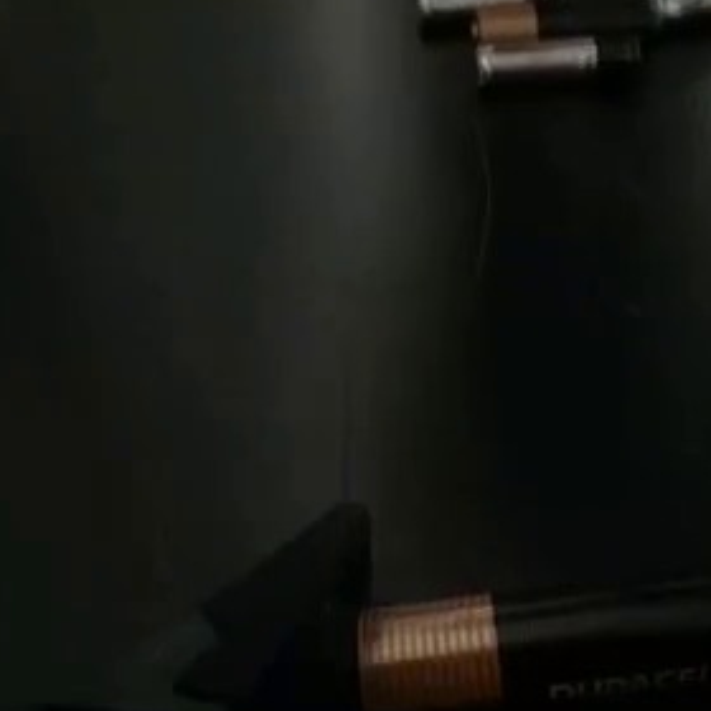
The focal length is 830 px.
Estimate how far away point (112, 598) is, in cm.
12.2
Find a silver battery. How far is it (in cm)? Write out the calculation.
Pixel: (562, 57)
Edge pixels: (479, 65), (598, 55)
Apparent span = √((598 − 479)² + (65 − 55)²) = 119 px
Actual span ≈ 3.3 cm
Distance = focal length × actual span / apparent span = 830 × 3.3 / 119 = 23.0 cm
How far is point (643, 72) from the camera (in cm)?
22.7
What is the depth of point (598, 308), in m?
0.163
